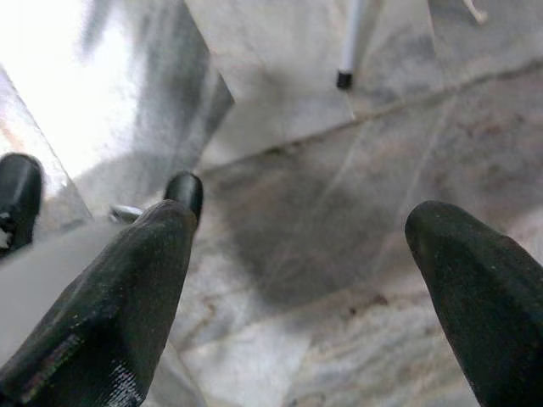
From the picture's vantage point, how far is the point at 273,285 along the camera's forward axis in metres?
0.678

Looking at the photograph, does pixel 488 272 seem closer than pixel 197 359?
Yes

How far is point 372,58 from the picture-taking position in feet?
2.102

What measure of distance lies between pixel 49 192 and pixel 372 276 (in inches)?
24.72

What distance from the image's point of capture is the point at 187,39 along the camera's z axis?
59.8 centimetres

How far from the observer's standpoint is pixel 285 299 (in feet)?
2.253

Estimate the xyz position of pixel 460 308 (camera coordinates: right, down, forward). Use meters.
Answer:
(0.042, 0.024, 0.075)

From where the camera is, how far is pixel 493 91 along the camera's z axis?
0.687 meters

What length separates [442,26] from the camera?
653mm

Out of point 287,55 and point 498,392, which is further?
point 287,55

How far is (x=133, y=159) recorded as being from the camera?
1.999 feet

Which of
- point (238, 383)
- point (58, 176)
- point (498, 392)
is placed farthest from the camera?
point (238, 383)

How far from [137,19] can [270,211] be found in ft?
1.334

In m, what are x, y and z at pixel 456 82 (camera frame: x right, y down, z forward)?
(0.367, -0.232, 0.672)

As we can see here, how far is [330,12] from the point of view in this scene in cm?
62.0

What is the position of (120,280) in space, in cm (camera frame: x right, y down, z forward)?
(-2.7, 1.5, 6.3)

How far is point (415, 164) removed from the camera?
681mm

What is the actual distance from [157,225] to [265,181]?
565mm

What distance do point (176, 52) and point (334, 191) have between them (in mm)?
381

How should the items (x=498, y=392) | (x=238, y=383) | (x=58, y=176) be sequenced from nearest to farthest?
(x=498, y=392) < (x=58, y=176) < (x=238, y=383)

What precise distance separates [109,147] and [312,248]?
418 millimetres

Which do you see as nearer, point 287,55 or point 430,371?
point 287,55

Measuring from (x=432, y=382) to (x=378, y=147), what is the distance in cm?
55.2
